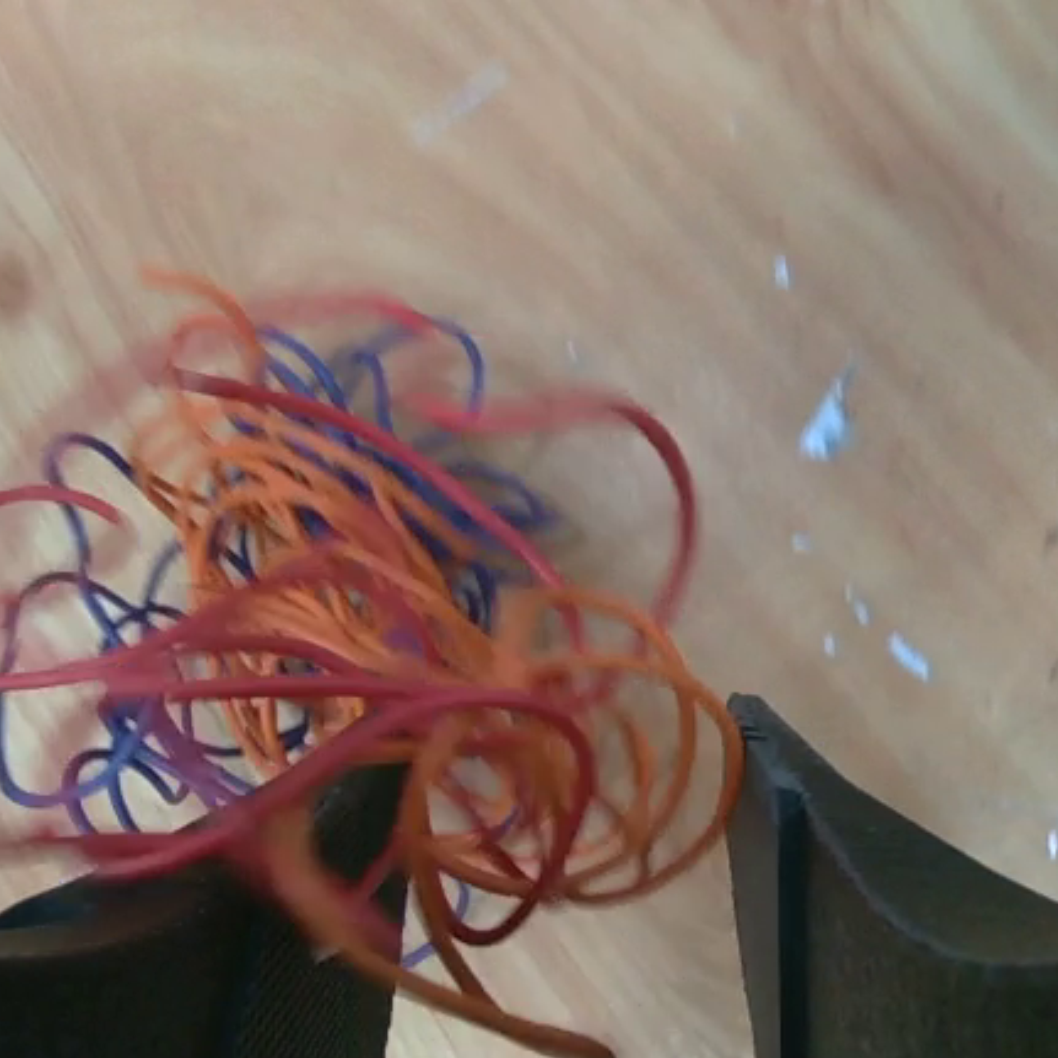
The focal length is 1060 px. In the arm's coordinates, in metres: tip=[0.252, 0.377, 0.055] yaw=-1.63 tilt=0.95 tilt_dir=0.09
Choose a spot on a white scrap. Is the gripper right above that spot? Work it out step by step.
White scrap: at (907, 651)
Going straight down, the gripper lands at: (632, 707)
Offset right in the picture ≈ 0.048 m
Offset up in the picture ≈ 0.010 m
Picture right, in the arm's axes = (cos(yaw), sin(yaw)) = (cos(-1.63), sin(-1.63)) = (-0.059, -0.998)
Picture up, in the arm's axes = (-sin(yaw), cos(yaw)) = (0.998, -0.059)
Move = offset right × picture right + offset up × picture up = 0.048 × (-0.059, -0.998) + 0.010 × (0.998, -0.059) = (0.007, -0.048) m
Target = tip + move = (0.252, 0.377) + (0.007, -0.048) = (0.259, 0.329) m
Distance to move = √(0.007² + (-0.048)²) = 0.049 m
Lined up (within 0.02 m)? 0.049 ≥ 0.02, so no
